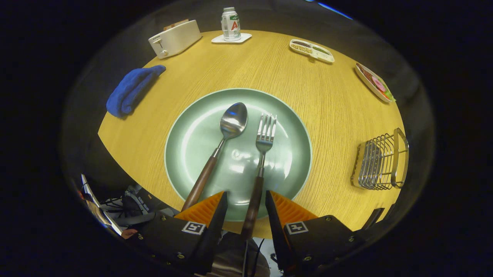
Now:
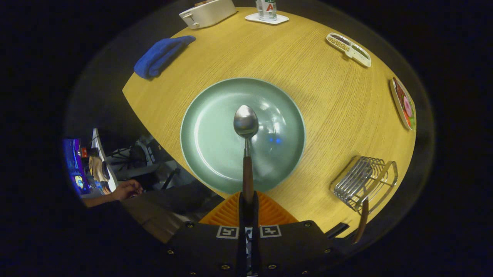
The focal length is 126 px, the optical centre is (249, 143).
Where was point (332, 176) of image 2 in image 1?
[349, 171]
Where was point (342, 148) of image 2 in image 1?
[345, 142]
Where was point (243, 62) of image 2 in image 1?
[220, 84]
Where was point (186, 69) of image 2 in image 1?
[161, 101]
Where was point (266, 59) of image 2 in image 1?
[242, 77]
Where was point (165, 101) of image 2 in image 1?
[144, 139]
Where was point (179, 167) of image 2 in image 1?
[175, 213]
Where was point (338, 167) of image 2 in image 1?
[350, 162]
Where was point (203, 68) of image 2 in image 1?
[179, 97]
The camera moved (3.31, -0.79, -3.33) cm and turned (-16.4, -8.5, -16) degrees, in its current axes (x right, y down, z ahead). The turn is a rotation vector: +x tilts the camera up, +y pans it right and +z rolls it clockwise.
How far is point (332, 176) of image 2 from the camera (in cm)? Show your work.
Same point in image 1: (349, 171)
Lens distortion: too large to triangulate
Depth ≈ 19.8 cm
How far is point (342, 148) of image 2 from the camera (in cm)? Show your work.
Same point in image 1: (345, 142)
Lens distortion: too large to triangulate
Depth ≈ 19.3 cm
